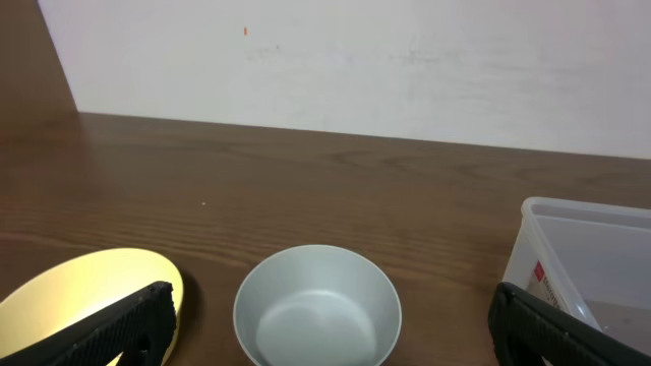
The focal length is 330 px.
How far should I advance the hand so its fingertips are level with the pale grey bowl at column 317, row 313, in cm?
around 13.4 centimetres
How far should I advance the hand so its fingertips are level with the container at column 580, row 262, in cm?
around 16.2 centimetres
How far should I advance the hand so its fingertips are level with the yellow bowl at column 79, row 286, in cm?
around 12.9 centimetres
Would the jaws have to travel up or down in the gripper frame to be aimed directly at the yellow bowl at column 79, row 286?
down
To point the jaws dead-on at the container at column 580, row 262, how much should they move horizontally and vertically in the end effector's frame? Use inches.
right: 9.0 inches and down: 4.8 inches
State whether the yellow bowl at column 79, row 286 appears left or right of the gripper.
left
